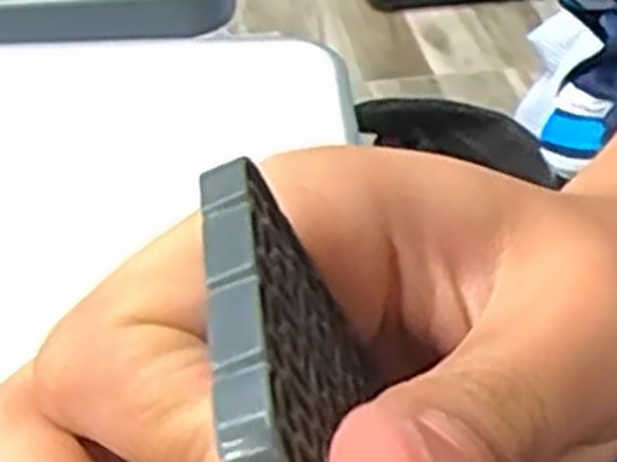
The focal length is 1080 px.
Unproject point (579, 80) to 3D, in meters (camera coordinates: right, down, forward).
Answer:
(0.089, -0.050, 0.364)

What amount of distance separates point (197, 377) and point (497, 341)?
4.0 centimetres

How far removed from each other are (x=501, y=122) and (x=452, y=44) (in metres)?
0.988

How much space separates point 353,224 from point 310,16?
5.376 feet

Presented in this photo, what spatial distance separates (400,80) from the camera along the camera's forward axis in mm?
1547

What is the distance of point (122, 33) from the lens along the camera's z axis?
0.398 metres

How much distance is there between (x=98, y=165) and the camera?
18.17 inches

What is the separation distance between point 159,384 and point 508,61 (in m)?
1.466

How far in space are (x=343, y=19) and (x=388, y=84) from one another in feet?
0.657

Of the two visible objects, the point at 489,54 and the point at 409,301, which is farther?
the point at 489,54

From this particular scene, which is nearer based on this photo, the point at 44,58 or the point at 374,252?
the point at 374,252

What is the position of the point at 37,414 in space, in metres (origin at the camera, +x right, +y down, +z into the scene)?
(-0.035, 0.024, 0.136)

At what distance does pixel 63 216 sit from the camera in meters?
0.489

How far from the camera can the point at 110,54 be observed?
396 millimetres

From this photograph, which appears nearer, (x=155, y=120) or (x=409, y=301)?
(x=409, y=301)

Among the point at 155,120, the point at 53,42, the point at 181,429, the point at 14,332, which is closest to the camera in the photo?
the point at 181,429

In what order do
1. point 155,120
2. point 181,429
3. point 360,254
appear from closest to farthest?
point 181,429 < point 360,254 < point 155,120

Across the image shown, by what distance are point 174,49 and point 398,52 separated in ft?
4.052

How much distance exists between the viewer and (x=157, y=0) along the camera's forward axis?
418 mm

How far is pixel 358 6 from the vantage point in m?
1.697

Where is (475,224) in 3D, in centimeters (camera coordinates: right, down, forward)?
(2.5, -0.1, 16.1)

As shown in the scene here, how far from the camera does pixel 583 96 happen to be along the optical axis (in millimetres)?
365

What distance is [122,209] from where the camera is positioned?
0.487 meters
